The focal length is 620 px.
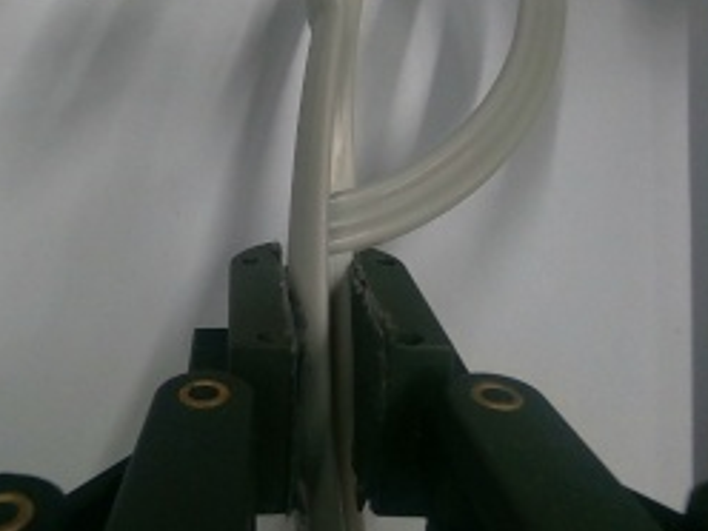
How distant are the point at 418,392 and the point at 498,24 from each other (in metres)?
0.120

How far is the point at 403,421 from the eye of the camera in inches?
3.05

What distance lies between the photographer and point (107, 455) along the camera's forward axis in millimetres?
115

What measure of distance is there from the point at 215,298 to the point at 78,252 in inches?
1.28

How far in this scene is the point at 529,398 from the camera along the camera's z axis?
74 mm

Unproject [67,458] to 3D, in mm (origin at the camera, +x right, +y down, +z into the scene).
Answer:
(-56, 38, 114)

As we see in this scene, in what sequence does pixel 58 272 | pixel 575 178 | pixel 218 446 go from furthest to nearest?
pixel 575 178 → pixel 58 272 → pixel 218 446

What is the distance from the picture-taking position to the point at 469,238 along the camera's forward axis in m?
0.142

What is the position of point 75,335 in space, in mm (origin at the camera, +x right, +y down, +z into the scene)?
(-58, 15, 123)

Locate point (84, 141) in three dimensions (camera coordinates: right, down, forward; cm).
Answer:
(-6.4, -3.0, 13.9)

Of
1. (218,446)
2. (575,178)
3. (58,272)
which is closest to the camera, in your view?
(218,446)

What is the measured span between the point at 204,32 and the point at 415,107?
5.7cm

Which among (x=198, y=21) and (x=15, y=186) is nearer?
(x=15, y=186)

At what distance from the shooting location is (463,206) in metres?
0.144

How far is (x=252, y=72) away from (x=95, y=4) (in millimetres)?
48

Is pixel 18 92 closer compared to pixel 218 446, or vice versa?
pixel 218 446

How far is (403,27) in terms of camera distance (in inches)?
6.33

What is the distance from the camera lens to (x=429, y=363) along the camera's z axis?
0.077 meters

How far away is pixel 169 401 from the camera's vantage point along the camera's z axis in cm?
6.7

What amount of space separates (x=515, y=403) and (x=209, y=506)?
0.120 feet

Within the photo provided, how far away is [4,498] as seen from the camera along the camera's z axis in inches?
2.12

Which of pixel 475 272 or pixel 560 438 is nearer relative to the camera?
pixel 560 438

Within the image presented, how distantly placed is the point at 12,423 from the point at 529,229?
0.117 m
